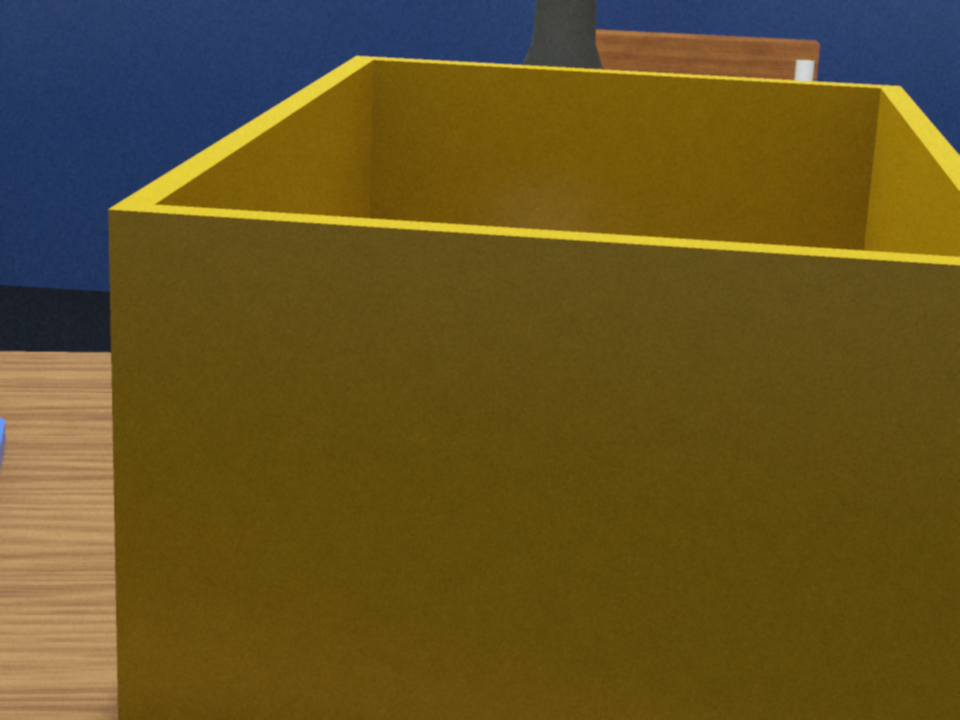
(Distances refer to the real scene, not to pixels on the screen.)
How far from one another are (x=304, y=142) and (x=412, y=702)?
0.863ft

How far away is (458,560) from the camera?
0.51 meters

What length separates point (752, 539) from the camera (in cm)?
50.1

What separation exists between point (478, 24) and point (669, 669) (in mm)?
3764

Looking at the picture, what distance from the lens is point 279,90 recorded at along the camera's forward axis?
13.968 ft

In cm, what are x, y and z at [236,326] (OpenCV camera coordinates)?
(-6.9, -0.9, 50.2)

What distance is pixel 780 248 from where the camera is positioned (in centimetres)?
48.3

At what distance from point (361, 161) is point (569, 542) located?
36.8cm

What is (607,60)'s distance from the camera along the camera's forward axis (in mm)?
2761

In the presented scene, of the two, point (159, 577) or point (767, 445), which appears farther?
point (159, 577)

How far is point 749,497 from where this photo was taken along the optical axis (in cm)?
49.8

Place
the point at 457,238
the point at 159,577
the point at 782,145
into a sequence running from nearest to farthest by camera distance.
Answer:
the point at 457,238, the point at 159,577, the point at 782,145

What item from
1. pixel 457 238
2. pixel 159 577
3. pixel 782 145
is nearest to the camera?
pixel 457 238

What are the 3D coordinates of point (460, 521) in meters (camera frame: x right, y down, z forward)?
(-0.006, 0.047, 0.510)

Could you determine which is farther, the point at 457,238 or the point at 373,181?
the point at 373,181

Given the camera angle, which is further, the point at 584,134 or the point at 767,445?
the point at 584,134

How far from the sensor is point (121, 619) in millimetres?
532

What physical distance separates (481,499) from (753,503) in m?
0.08

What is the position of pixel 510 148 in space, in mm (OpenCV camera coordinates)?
(15, -102, 852)

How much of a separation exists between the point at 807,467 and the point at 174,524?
18.4cm

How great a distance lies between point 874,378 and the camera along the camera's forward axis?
484mm

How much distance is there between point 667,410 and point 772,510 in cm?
4.2

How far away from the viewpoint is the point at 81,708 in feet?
1.87
